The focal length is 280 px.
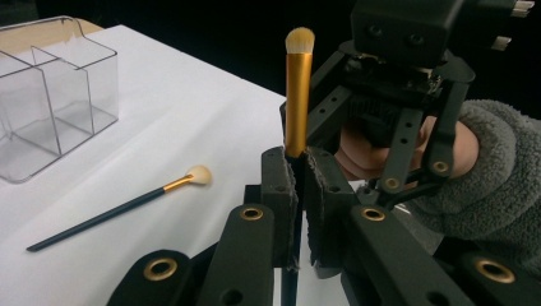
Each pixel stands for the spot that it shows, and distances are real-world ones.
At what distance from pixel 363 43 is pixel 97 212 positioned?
25.3cm

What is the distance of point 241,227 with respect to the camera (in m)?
0.065

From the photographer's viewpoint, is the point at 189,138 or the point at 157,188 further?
the point at 189,138

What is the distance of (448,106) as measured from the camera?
13.8 cm

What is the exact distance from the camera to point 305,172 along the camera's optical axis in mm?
92

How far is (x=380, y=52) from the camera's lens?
155mm

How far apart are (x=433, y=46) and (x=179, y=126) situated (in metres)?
0.300

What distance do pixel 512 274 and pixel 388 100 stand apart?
0.113 m

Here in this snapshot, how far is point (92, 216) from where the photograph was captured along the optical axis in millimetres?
242

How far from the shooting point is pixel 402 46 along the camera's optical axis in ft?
0.470

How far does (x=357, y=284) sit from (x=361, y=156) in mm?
130

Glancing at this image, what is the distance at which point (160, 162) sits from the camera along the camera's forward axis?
30.8cm

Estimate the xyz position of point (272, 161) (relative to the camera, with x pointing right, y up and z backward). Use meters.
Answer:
(0.001, -0.003, -0.093)

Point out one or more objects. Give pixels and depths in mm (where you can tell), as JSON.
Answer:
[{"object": "clear organizer", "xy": [51, 96]}, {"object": "gold-ferruled brush", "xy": [297, 96], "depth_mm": 85}]

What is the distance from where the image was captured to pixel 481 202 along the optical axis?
213mm

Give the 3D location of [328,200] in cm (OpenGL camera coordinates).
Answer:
(1.6, -1.3, -7.4)

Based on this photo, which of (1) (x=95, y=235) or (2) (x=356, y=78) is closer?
(2) (x=356, y=78)
